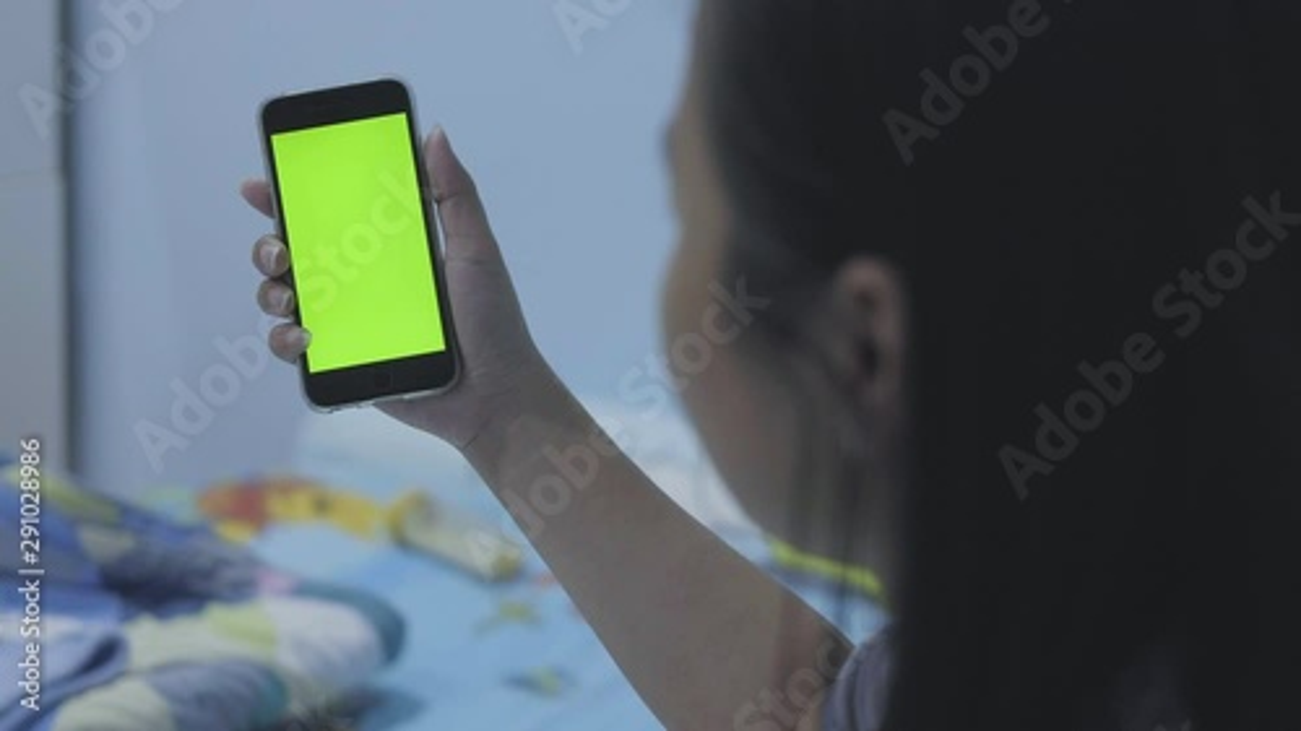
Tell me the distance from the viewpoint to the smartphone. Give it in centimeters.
88.4 cm
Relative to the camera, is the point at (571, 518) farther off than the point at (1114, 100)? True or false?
True
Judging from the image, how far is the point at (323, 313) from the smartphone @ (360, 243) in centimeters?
3.5 cm
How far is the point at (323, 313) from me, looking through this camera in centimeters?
87.7 cm
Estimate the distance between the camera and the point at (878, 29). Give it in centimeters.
67.0 cm
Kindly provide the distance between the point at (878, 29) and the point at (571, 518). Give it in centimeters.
27.6 cm
